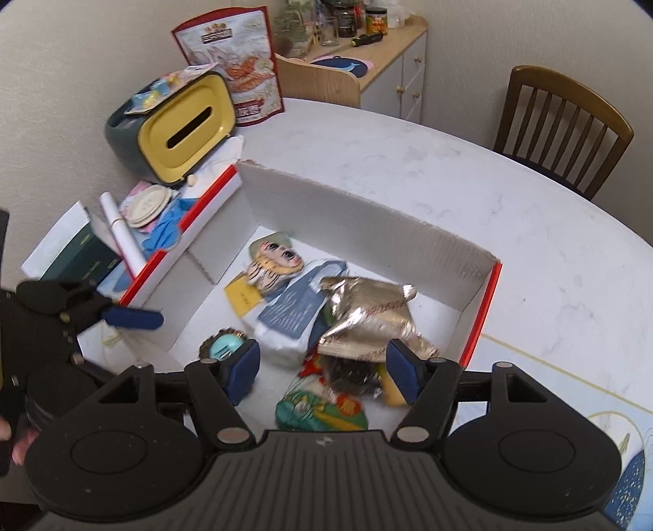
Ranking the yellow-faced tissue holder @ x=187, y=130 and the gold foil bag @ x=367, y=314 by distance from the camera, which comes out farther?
The yellow-faced tissue holder is further.
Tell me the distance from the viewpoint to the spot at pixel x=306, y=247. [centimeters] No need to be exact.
Roughly 39 centimeters.
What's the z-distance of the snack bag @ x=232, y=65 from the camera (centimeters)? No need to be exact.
Maybe 42 centimeters.
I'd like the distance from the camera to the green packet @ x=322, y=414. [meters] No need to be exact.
Looks like 0.25 meters.
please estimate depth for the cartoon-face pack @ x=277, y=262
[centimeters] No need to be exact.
I'd say 31 centimeters.
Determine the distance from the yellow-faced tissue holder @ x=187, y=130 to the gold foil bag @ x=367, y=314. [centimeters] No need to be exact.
I'd say 42 centimeters.
